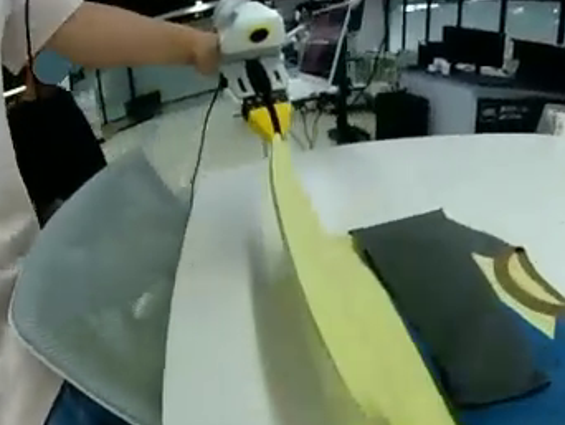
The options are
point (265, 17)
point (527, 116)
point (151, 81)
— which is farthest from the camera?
point (151, 81)

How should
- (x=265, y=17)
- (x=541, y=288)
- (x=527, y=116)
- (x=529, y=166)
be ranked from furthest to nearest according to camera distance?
(x=527, y=116) > (x=529, y=166) > (x=265, y=17) > (x=541, y=288)

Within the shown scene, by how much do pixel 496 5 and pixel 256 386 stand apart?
511.5 cm

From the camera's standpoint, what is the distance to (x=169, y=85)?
6526mm

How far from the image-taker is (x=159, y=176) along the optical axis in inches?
24.03

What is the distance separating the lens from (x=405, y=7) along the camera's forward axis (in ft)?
18.446

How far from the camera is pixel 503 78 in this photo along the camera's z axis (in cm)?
232.5

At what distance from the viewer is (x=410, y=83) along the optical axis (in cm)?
275.5

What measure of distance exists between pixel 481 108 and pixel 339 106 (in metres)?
1.523

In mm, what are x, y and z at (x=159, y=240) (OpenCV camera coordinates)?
(-190, 34, 510)

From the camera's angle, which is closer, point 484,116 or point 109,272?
point 109,272

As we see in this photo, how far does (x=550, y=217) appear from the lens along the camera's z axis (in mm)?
437

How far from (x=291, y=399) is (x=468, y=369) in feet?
0.509

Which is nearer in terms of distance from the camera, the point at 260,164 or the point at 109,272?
the point at 109,272

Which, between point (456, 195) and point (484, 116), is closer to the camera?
point (456, 195)

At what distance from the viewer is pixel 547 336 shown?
0.245m

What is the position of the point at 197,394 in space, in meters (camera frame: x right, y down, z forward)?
(-0.089, 0.158, 0.287)

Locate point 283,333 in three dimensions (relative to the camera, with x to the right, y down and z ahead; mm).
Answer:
(-2, 118, 335)

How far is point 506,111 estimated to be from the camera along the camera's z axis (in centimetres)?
202.3

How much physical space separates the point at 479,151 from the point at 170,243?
2.264ft

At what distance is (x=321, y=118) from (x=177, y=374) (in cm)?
426.2

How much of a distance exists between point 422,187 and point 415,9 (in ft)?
21.019

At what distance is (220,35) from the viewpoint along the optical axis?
393 mm
